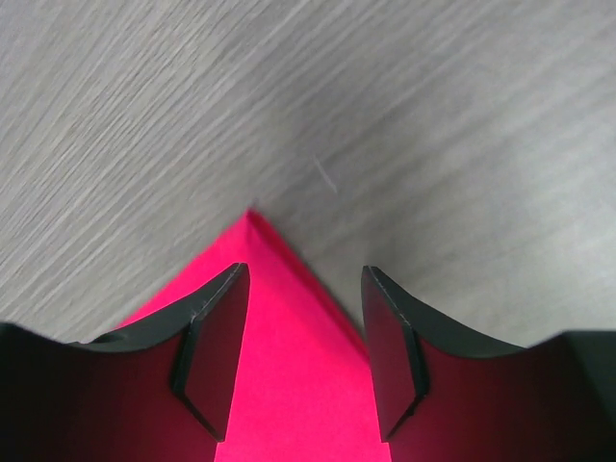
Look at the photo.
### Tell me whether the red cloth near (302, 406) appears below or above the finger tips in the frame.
below

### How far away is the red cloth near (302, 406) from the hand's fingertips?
7.2cm

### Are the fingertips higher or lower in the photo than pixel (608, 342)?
higher

